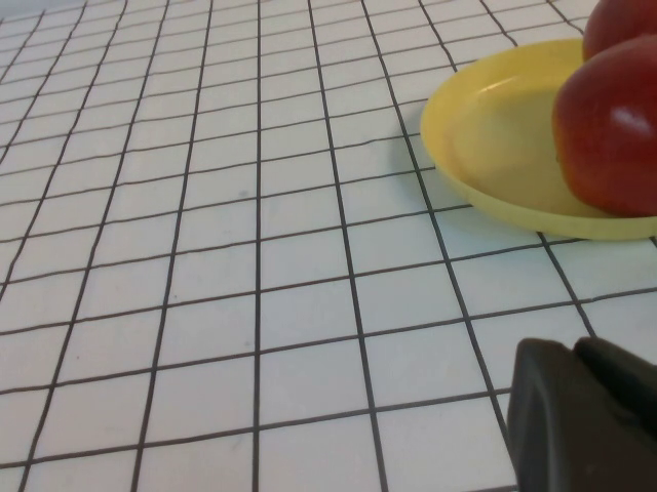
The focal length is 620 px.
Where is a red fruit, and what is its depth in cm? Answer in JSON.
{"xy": [606, 107], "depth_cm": 26.9}
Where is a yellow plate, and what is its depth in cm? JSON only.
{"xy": [487, 127], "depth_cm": 38.7}
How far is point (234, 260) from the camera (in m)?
0.338
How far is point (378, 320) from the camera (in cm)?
29.2
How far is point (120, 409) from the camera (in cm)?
27.7
